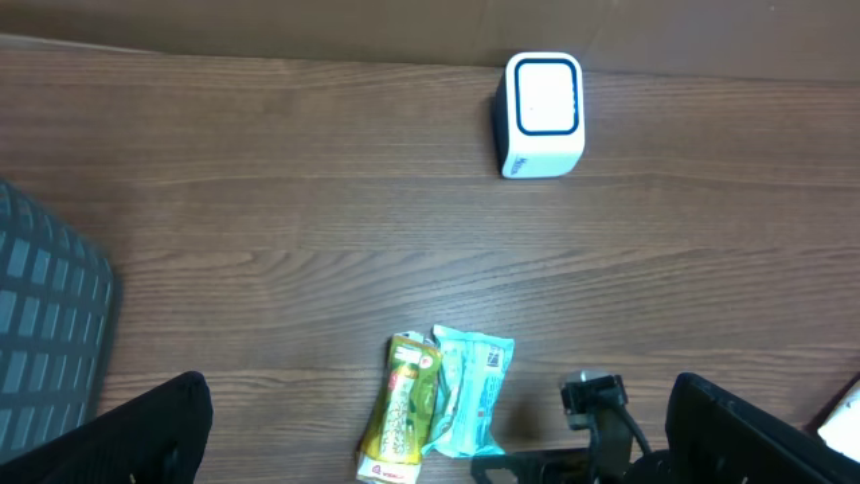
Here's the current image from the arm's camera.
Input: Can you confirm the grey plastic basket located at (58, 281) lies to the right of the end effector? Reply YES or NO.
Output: NO
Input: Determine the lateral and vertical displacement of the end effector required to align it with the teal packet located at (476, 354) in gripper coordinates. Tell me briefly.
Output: You'd move 4.4 centimeters right and 22.6 centimeters down.
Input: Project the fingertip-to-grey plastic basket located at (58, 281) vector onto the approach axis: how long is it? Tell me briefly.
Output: Roughly 21.0 centimeters ahead of the tips.
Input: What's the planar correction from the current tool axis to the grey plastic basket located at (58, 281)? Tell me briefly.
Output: You'd move 28.4 centimeters left and 9.8 centimeters down.
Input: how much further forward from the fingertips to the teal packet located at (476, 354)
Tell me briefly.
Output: I'd say 28.0 centimeters.
